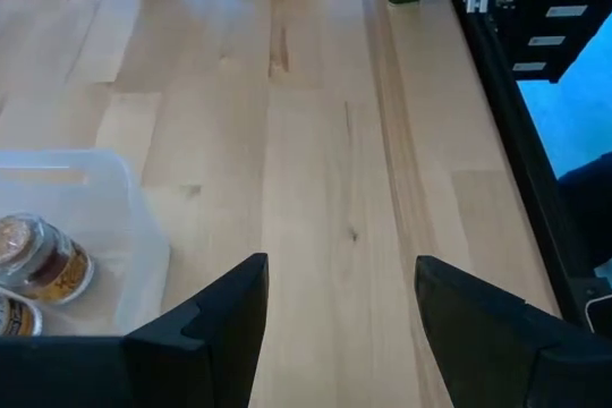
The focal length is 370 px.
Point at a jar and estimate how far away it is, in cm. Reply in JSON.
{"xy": [27, 256], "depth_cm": 19.2}
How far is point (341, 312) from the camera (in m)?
0.23
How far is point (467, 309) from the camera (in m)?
0.08
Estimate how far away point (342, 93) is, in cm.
31.5
